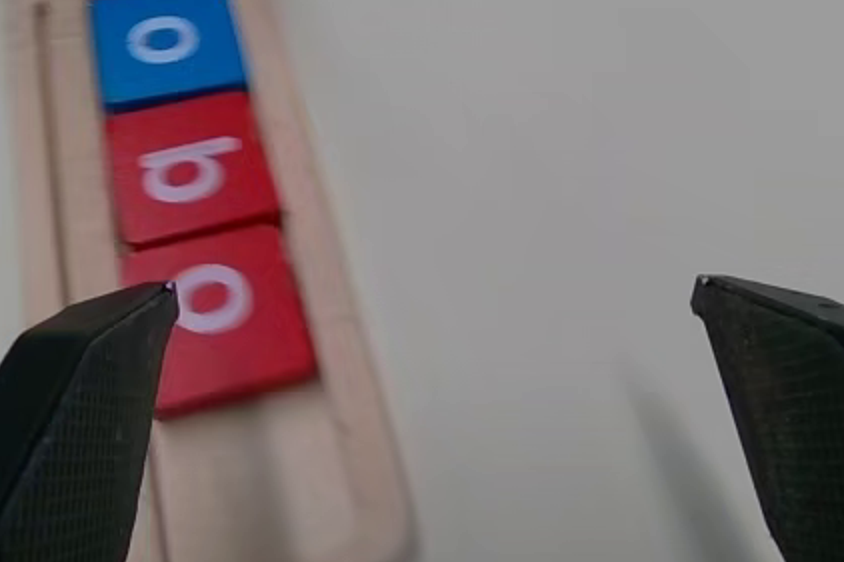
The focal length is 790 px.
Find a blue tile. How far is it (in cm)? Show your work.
Location: (167, 47)
Edges: (96, 55), (232, 30)
Span in the image = sqrt((232 - 96)^2 + (55 - 30)^2) = 138 px
True span ≈ 3.0 cm
Distance = focal length * true span / span in the image = 790 * 3.0 / 138 = 17.2 cm
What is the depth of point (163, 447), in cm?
14.1
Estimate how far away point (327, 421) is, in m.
0.15
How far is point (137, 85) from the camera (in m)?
0.17
